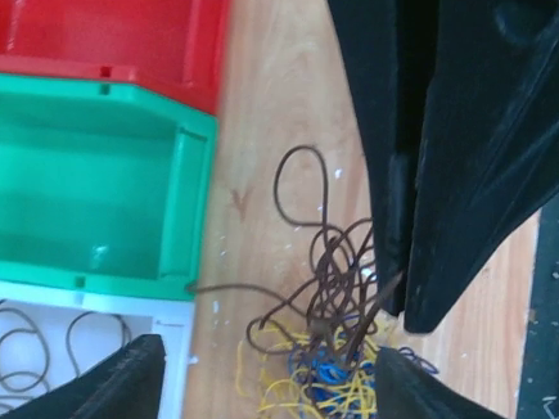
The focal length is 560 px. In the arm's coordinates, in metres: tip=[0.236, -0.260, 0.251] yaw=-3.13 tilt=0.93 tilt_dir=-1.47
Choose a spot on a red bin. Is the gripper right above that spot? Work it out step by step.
Red bin: at (89, 25)
Where the gripper would land: (313, 328)
Gap right in the image ≈ -0.165 m
Gap up in the image ≈ 0.215 m
Image right, in the arm's axes = (cos(yaw), sin(yaw)) = (cos(-3.13), sin(-3.13)) = (-1.000, -0.012)
Image up, in the arm's axes = (-sin(yaw), cos(yaw)) = (0.012, -1.000)
Move = gap right × image right + gap up × image up = -0.165 × (-1.000, -0.012) + 0.215 × (0.012, -1.000) = (0.168, -0.213) m
New position = tip + move = (0.236, -0.260) + (0.168, -0.213) = (0.404, -0.473) m
Distance to move = √(0.168² + (-0.213)²) = 0.271 m
Lined up (within 0.02 m)? 0.271 ≥ 0.02, so no
